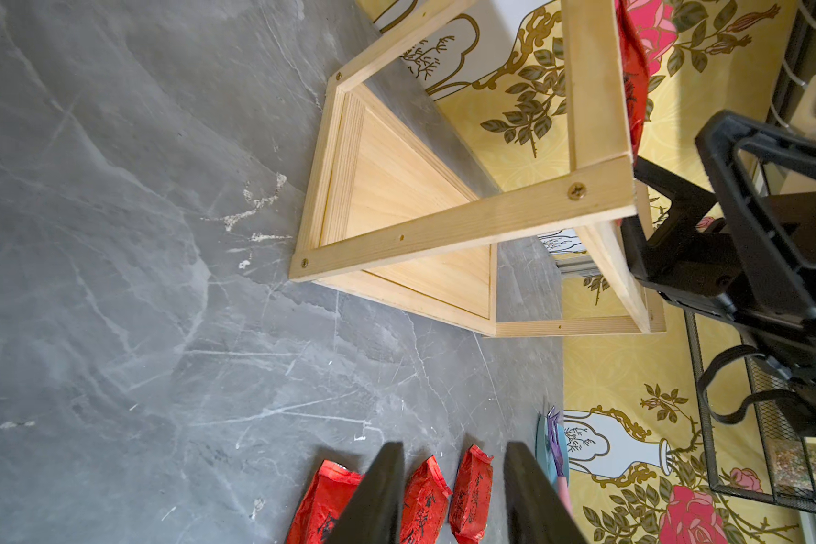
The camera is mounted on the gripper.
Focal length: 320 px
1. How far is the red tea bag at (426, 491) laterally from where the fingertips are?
0.9 in left.
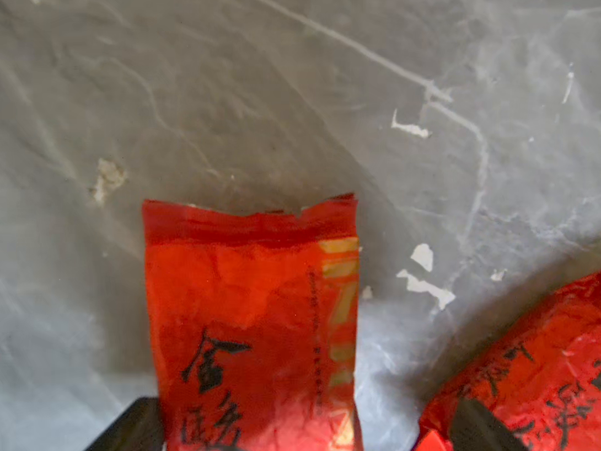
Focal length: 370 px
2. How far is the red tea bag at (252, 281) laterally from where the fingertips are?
0.5 in left.
